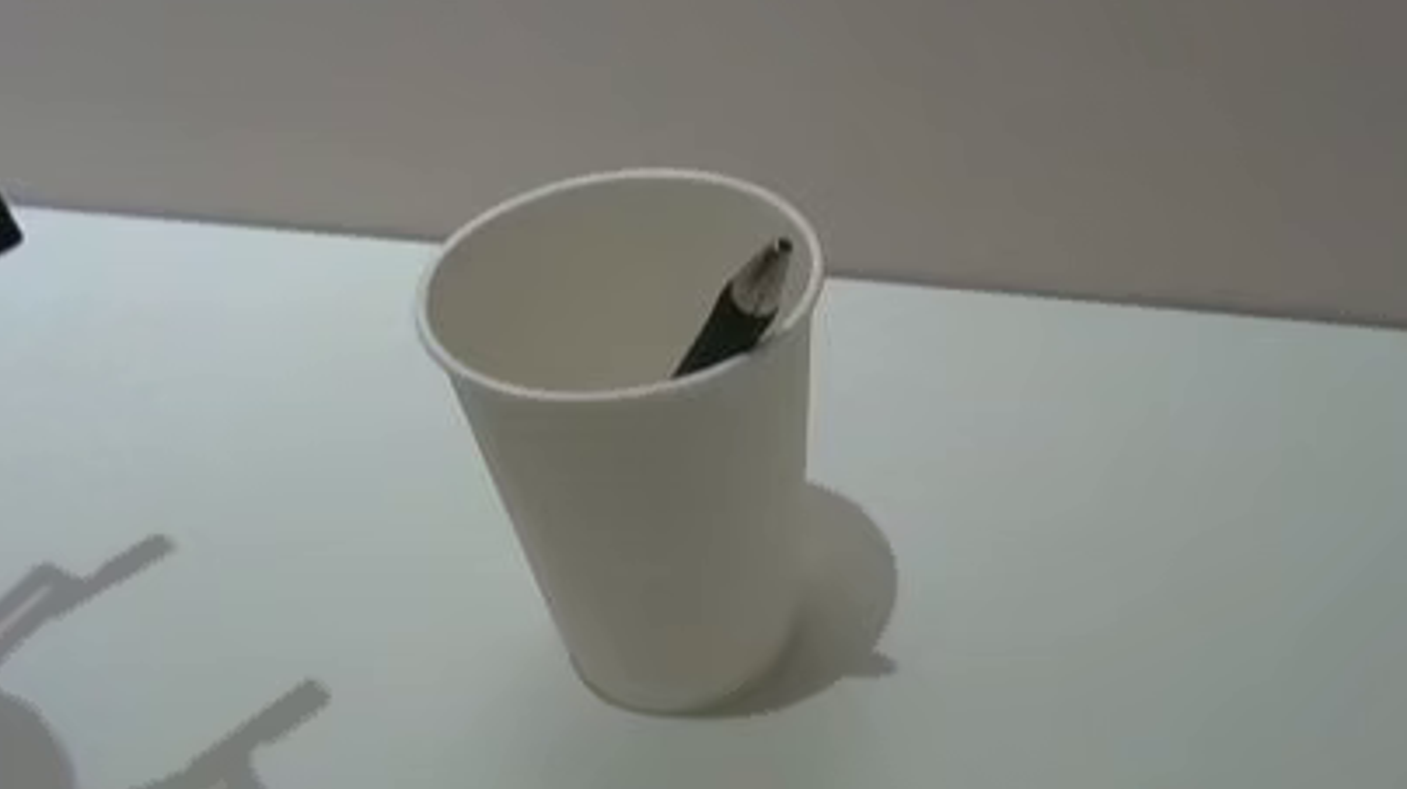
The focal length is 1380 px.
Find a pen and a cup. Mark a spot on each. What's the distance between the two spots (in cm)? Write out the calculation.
Pen: at (745, 308), depth ≈ 26.1 cm
Cup: at (651, 490), depth ≈ 27.9 cm
Offset in the image plane ≈ 4.0 cm
Depth offset = 27.9 − 26.1 = 1.8 cm
Straight-line distance = √(offset in the image plane² + depth offset²) = √(4.0² + 1.8²) = 4.4 cm
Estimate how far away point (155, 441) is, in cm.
44.4
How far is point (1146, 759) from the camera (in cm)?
33.3
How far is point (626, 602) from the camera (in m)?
0.31
